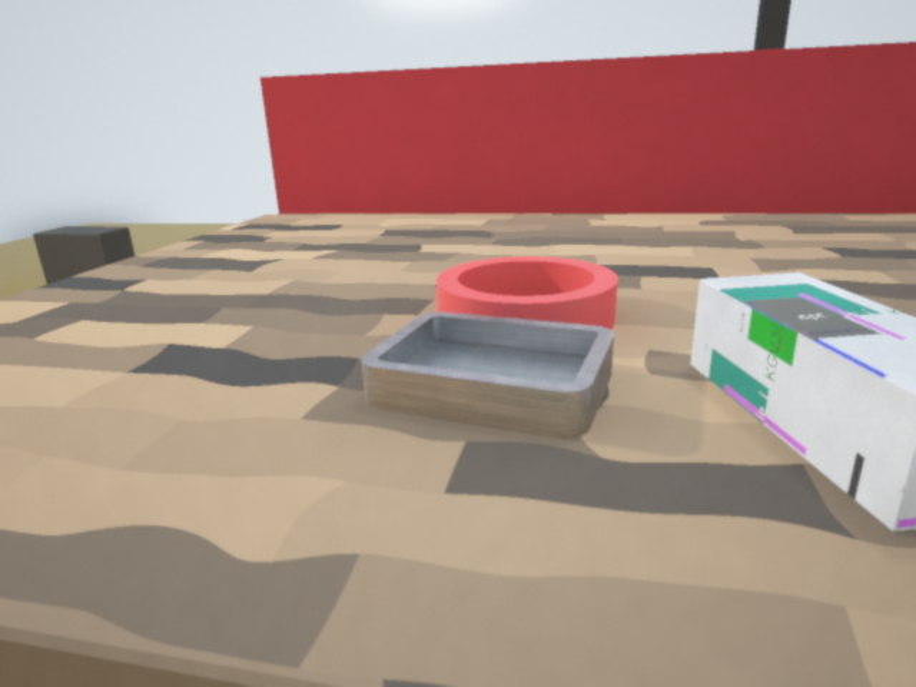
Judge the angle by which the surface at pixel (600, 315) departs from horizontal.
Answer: 90 degrees
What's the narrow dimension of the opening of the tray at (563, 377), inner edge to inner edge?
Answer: 6cm
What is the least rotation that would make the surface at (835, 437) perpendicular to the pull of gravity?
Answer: 90 degrees
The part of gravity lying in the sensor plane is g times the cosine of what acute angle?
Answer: 21 degrees
